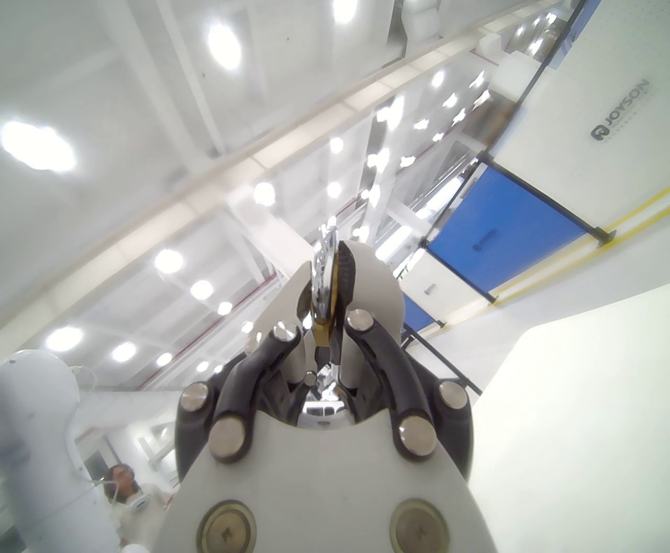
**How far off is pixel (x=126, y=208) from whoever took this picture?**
328 centimetres from the camera.

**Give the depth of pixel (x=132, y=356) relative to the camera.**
477 centimetres or so.

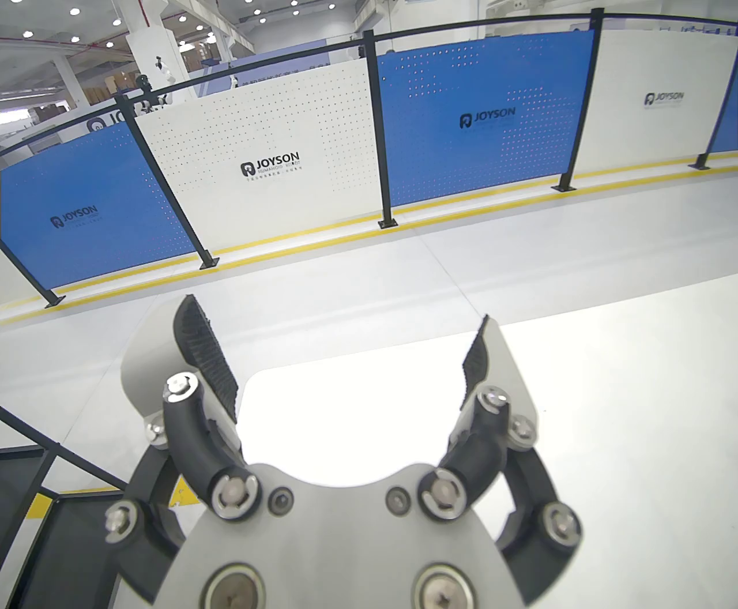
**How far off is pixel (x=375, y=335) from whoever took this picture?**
138 centimetres from the camera.

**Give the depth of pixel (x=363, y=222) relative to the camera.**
219 centimetres or so.

